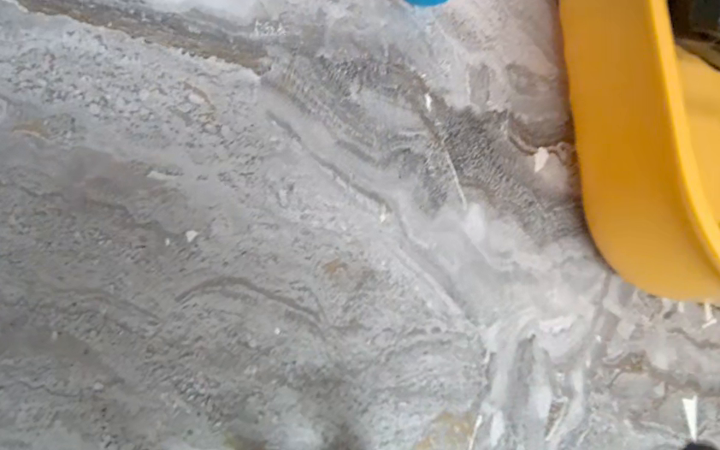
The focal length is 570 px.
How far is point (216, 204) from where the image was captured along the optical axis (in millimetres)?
201

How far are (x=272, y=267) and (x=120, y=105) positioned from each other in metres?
0.072

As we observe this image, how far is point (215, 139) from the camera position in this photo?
0.204 metres

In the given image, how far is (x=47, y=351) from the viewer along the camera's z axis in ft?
0.580

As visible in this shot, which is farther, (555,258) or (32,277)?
(555,258)

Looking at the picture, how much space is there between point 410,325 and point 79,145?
127 millimetres

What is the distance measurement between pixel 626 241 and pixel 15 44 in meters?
0.233

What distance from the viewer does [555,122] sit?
267 mm

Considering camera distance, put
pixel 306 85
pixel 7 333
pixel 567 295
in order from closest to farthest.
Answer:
pixel 7 333 → pixel 306 85 → pixel 567 295

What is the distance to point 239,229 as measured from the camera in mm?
202

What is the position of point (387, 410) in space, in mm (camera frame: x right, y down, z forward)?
(11, 60, 212)

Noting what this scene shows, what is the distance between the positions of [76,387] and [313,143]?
0.340 ft

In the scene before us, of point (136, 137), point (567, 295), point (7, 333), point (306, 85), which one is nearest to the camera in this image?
point (7, 333)

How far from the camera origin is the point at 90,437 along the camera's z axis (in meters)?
0.178

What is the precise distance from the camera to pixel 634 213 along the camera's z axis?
8.76 inches

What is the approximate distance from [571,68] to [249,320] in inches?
6.97

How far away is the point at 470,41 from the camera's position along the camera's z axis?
0.838ft

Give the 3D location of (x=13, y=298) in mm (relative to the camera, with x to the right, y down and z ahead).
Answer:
(-98, 18, 175)

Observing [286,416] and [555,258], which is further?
[555,258]

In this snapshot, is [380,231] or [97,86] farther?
[380,231]

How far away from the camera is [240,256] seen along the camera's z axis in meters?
0.201

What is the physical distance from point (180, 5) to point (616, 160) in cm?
17.8

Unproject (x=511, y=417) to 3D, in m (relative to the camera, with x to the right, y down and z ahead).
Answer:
(0.060, 0.068, 0.230)
